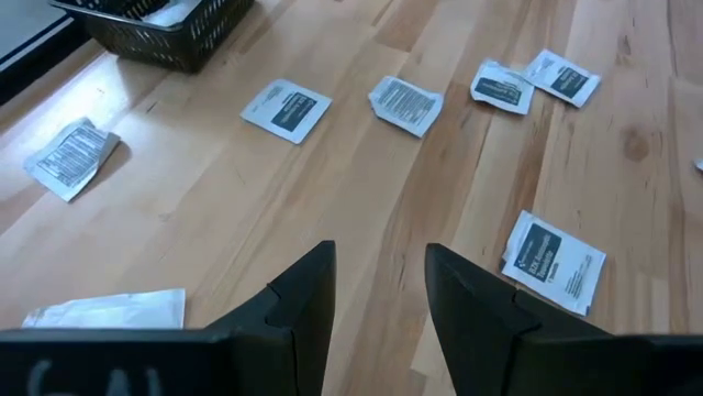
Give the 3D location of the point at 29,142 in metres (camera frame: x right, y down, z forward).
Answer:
(-0.250, -0.045, 0.271)

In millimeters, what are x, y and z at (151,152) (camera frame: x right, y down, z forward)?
(-154, -37, 269)

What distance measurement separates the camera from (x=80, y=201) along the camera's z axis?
24.7 centimetres

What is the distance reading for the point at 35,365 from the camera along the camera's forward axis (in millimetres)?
34

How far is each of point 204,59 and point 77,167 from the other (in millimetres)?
134

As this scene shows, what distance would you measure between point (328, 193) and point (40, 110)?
0.25 m

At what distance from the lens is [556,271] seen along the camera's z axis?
230mm

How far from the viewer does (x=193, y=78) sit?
0.31 m

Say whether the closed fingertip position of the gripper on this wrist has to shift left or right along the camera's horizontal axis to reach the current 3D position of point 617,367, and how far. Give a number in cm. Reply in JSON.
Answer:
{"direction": "right", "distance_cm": 2.0}

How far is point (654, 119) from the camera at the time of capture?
29.9cm

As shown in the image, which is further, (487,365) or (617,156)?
(617,156)

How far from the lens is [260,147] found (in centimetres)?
27.4

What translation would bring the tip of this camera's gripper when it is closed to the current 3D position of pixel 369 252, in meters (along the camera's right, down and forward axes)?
(0.000, 0.014, 0.124)

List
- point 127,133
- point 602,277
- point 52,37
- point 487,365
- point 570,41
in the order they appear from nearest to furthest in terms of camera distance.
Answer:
1. point 487,365
2. point 602,277
3. point 127,133
4. point 52,37
5. point 570,41

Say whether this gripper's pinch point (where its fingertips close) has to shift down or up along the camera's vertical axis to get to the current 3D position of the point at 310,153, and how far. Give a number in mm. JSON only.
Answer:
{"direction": "up", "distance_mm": 56}

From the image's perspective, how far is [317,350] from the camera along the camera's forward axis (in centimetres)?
7.8

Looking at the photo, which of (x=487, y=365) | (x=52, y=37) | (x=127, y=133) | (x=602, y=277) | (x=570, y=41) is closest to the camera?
(x=487, y=365)

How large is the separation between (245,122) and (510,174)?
0.21 metres

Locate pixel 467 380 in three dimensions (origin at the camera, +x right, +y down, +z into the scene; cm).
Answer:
(2.5, 4.0, 7.8)

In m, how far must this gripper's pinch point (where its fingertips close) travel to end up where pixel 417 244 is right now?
0.13

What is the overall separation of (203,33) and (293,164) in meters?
0.14

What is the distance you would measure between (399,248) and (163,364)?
0.21 meters

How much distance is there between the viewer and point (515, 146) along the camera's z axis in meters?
0.28

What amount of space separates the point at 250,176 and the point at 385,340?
14.6 centimetres

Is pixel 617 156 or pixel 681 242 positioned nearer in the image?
pixel 681 242

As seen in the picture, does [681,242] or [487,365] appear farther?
[681,242]

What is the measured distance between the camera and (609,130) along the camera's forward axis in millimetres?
292
